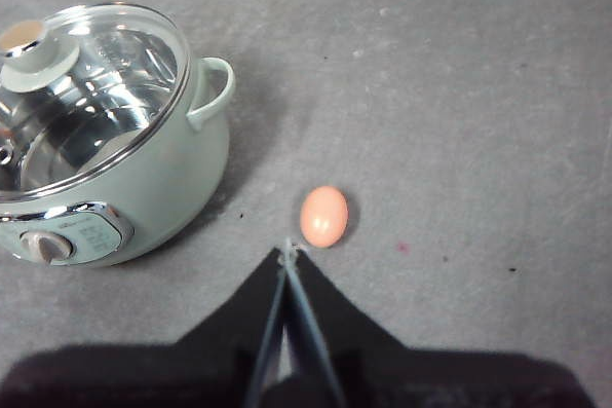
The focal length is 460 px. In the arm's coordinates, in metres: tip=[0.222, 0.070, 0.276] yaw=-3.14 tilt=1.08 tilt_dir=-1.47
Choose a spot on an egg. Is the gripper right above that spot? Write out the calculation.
Egg: pixel (323, 215)
Spot straight below the gripper: below the image
Gap right in the image: about -0.006 m
Gap up in the image: about 0.163 m
Image right, in the arm's axes = (cos(yaw), sin(yaw)) = (cos(-3.14), sin(-3.14)) = (-1.000, -0.002)
Image up, in the arm's axes = (-sin(yaw), cos(yaw)) = (0.002, -1.000)
Move = gap right * image right + gap up * image up = -0.006 * (-1.000, -0.002) + 0.163 * (0.002, -1.000) = (0.006, -0.163) m
New position = tip + move = (0.222, 0.070) + (0.006, -0.163) = (0.228, -0.093) m
Distance to move = sqrt(0.006^2 + (-0.163)^2) = 0.163 m
Lined up (within 0.02 m)? 0.163 >= 0.02, so no
